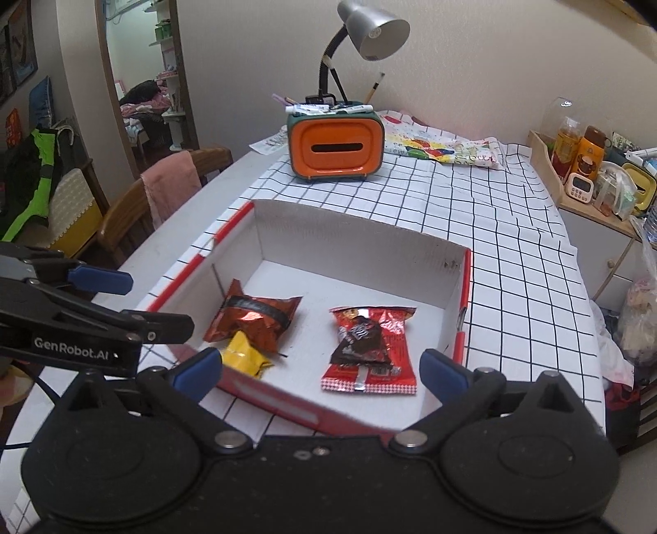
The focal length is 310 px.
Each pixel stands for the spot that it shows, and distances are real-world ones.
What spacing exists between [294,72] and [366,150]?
1.734ft

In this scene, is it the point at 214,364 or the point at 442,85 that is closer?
the point at 214,364

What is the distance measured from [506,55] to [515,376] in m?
0.851

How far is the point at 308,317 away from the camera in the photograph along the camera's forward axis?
37.9cm

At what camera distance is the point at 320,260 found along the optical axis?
1.338 feet

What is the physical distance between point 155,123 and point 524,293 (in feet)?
11.591

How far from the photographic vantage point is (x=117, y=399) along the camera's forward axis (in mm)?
64

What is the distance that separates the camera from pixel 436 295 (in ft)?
1.201

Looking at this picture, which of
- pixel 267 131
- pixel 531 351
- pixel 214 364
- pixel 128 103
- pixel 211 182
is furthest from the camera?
pixel 128 103

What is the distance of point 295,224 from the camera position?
1.257 feet

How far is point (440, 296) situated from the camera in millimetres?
364

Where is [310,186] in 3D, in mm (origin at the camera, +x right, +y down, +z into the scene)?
(-26, -188, 598)

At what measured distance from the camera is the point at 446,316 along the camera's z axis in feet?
1.107

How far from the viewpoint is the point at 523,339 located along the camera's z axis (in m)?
0.340

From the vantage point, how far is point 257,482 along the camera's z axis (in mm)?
45

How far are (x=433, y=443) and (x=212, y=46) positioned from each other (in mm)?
1236

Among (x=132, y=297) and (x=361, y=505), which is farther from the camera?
(x=132, y=297)

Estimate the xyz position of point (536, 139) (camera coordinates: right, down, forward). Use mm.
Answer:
(607, -401, 648)

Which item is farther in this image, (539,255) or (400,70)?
(400,70)

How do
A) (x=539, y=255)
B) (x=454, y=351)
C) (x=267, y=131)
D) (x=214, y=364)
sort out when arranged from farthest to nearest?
1. (x=267, y=131)
2. (x=539, y=255)
3. (x=454, y=351)
4. (x=214, y=364)

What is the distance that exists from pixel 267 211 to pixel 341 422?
0.276 m

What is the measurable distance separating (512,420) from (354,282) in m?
0.354

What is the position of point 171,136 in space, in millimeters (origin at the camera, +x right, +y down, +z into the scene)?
(-1674, -1574, 2814)
